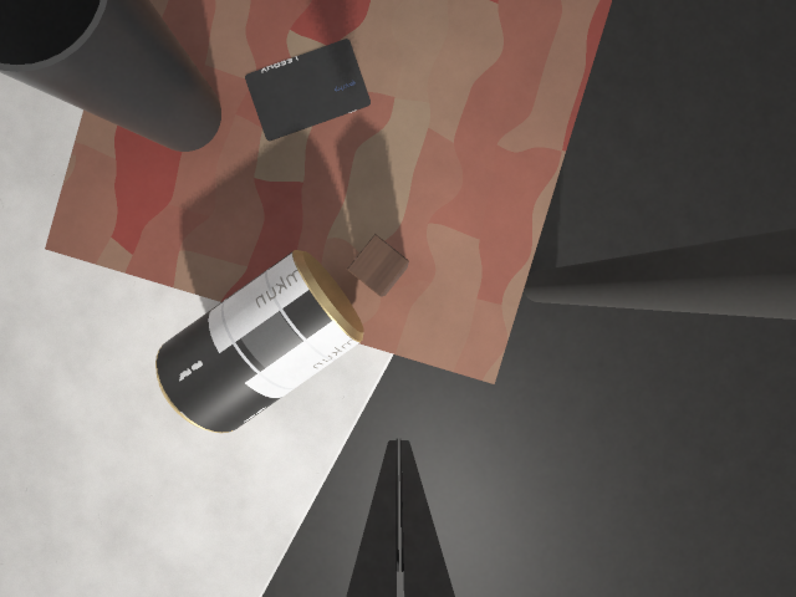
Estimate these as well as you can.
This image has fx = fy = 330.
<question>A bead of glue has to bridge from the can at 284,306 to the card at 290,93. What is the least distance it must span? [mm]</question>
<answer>approx. 100 mm</answer>
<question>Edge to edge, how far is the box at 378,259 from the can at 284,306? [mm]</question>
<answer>approx. 17 mm</answer>
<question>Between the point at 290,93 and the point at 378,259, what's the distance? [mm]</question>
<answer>approx. 163 mm</answer>
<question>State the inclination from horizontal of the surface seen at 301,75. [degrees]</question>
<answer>approx. 0°</answer>
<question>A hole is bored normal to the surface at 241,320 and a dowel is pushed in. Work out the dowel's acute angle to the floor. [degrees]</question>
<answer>approx. 68°</answer>
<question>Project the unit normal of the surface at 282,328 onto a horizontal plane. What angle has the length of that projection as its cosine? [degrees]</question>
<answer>approx. 83°</answer>
